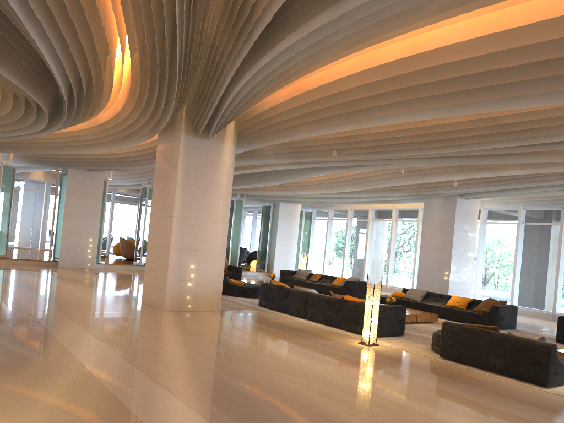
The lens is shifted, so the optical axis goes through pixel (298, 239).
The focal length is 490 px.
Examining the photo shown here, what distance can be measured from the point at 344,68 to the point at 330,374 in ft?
13.5

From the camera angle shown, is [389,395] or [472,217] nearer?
[389,395]

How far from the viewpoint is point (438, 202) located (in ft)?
51.8

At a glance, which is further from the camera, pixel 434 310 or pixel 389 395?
pixel 434 310

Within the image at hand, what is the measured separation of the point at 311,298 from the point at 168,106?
4.64 m

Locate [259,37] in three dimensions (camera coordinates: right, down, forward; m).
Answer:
(-0.44, -2.27, 5.48)

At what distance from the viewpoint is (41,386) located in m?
4.54

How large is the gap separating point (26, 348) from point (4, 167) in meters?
13.1

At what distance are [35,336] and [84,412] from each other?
307cm

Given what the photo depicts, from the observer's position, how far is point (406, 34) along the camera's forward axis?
559cm

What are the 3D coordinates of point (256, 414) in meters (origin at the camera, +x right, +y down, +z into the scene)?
(-0.38, 1.55, 4.34)

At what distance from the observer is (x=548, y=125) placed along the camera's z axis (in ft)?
23.9

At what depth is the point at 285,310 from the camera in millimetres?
10775

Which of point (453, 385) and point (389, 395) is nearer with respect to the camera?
point (389, 395)

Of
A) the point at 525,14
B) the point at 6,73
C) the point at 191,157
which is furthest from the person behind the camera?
the point at 191,157

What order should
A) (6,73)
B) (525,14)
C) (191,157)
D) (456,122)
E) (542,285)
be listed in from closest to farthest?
(525,14)
(6,73)
(456,122)
(191,157)
(542,285)

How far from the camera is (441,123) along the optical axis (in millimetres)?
8321

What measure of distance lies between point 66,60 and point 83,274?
1050cm

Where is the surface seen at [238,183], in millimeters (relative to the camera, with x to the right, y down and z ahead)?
(-2249, -2114, 18257)

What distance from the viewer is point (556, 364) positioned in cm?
631

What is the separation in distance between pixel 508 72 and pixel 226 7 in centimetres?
331

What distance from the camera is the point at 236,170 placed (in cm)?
1453

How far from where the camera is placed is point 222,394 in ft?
15.8
